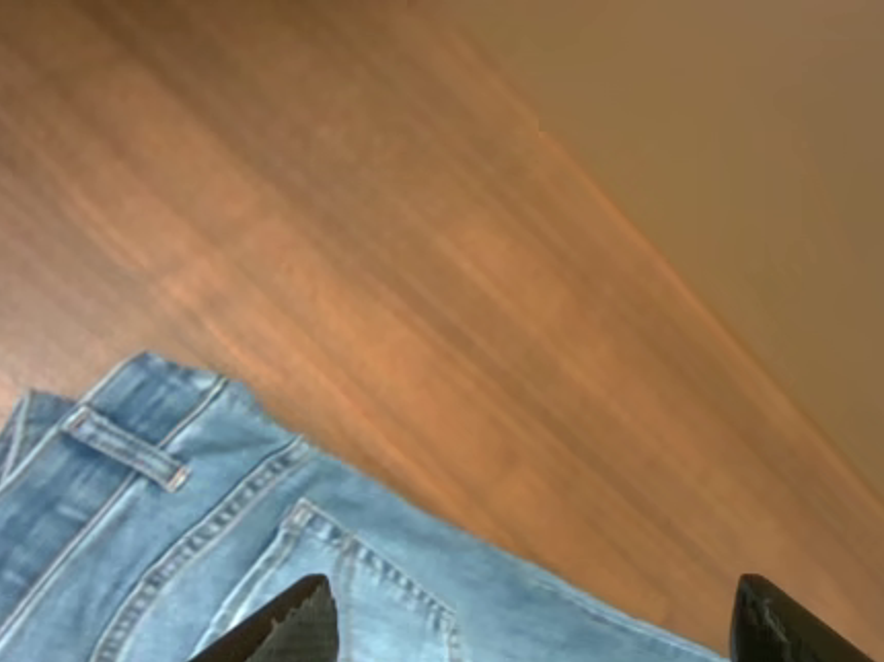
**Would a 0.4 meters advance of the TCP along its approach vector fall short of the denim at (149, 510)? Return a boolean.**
false

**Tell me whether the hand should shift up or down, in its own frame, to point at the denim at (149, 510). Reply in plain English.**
In the gripper's own frame, pointing straight at the denim at (149, 510) requires the gripper to move down.

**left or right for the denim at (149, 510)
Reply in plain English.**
Relative to the gripper, the denim at (149, 510) is on the left.

